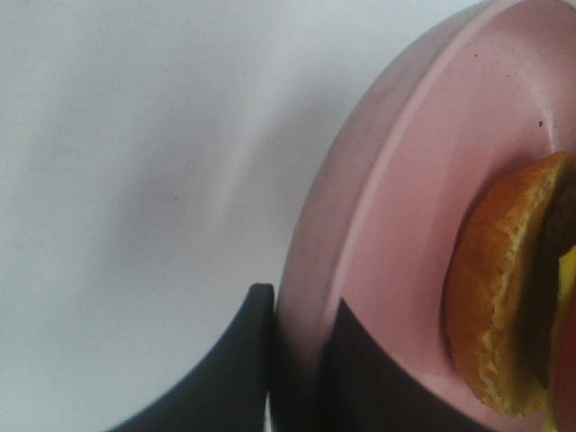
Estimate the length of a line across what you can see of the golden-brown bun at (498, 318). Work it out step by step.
True size ≈ 8.0 cm
Edges: (487, 403), (518, 171)
Size in pixels = √((518 - 487)² + (403 - 171)²) = 234 px
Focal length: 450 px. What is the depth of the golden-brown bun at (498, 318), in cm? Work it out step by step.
Distance from the camera = focal length · true size / size in pixels = 450 · 8.0 / 234 = 15.4 cm
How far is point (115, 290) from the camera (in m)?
0.198
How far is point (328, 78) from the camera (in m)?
0.268
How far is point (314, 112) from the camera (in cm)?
26.1
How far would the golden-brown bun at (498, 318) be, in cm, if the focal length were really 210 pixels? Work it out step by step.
Distance from the camera = focal length · true size / size in pixels = 210 · 8.0 / 234 = 7.2 cm
